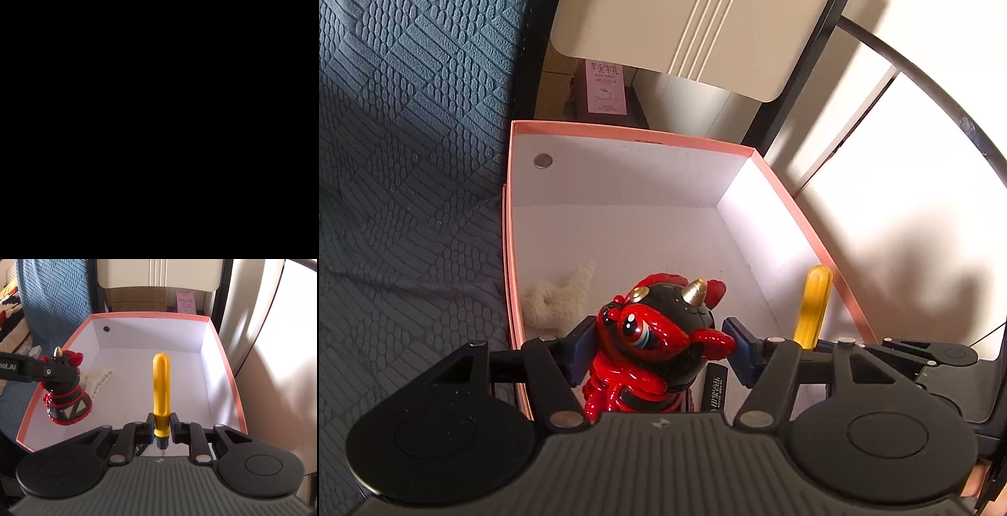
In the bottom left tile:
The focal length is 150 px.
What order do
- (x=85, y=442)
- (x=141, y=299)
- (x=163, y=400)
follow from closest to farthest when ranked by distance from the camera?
1. (x=85, y=442)
2. (x=163, y=400)
3. (x=141, y=299)

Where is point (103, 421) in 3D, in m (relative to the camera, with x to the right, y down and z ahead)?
(-0.115, 0.085, 0.276)

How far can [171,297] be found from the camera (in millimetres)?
1166

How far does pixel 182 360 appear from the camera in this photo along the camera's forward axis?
1.280 feet

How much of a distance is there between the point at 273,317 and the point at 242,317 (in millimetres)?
165

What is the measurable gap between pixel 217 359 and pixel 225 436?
0.711 ft

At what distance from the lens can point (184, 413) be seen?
11.58 inches

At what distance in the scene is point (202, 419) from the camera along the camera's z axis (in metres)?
0.284

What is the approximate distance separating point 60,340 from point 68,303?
0.490ft

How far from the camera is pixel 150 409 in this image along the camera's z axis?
0.985 feet

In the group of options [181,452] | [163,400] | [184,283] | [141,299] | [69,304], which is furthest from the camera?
[141,299]

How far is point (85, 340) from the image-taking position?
1.058 ft

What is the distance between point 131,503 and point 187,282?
0.376 meters

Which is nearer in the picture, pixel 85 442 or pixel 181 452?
pixel 85 442

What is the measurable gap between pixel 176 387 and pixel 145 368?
9.3cm

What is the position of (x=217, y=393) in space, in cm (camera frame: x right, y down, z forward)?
(10.6, 2.4, 26.0)

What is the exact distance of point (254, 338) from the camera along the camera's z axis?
1.154ft

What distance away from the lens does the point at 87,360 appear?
34.7cm

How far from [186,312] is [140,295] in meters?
0.421

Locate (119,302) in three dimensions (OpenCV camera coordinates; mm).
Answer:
(-288, -548, 905)

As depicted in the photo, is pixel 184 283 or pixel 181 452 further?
pixel 184 283

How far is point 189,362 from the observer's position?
1.267 feet

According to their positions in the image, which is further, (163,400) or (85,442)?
(163,400)
